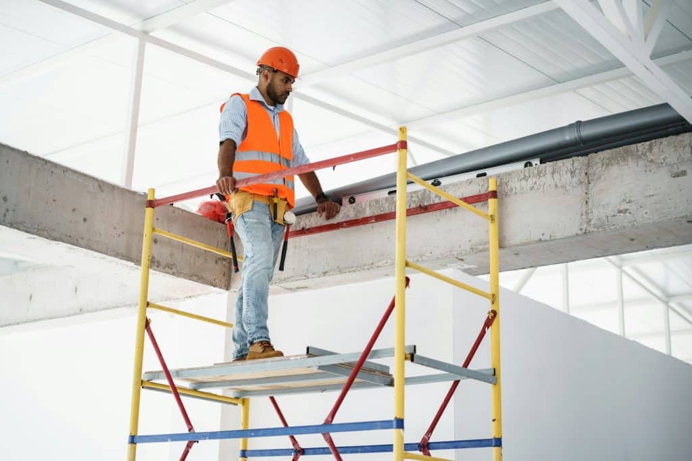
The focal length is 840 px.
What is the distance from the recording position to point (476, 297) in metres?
9.52

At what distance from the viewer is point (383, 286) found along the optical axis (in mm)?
9680

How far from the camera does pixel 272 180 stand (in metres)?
6.39

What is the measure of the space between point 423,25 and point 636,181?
3771 mm

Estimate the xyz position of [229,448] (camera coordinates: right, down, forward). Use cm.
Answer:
(-126, 236, 905)

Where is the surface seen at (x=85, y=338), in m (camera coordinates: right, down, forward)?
(-4.35, 1.80, 13.95)

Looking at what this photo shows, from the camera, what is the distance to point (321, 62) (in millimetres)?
10609

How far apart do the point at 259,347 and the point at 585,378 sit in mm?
6807

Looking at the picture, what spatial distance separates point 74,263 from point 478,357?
14.7 ft

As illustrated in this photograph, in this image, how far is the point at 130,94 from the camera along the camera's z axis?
8.33 meters

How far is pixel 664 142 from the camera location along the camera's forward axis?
6.62 m

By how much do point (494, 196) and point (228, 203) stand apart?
2185 millimetres

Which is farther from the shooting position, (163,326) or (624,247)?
(163,326)

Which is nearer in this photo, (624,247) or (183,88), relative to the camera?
(624,247)

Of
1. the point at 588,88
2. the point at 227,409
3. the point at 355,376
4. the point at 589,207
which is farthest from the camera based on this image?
the point at 588,88

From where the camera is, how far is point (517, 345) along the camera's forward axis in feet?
33.3

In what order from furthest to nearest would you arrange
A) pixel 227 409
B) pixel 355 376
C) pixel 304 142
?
pixel 304 142
pixel 227 409
pixel 355 376

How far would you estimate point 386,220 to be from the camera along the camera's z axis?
7.91 m

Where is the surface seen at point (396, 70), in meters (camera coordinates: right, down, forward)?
(0.65, -2.06, 10.76)

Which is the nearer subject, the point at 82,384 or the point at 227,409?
the point at 227,409

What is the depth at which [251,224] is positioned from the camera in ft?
21.5

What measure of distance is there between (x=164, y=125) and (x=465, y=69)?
4.58 metres

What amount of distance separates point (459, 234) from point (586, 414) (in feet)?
16.9
